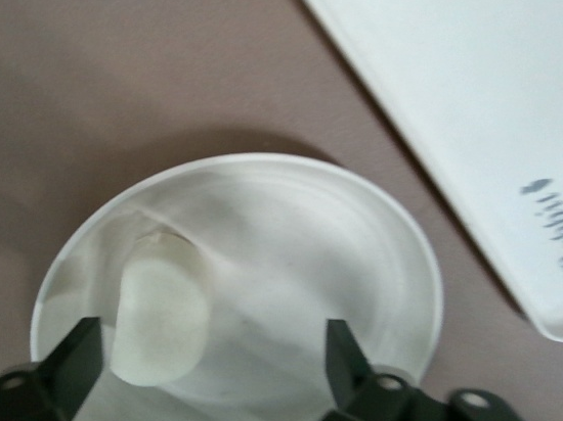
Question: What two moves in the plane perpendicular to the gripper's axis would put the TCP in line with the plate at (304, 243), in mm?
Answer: right: 43 millimeters, then up: 34 millimeters

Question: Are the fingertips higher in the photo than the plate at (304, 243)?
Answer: no

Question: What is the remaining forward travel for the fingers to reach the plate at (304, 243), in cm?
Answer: roughly 3.9 centimeters

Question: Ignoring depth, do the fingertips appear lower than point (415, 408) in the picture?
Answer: no

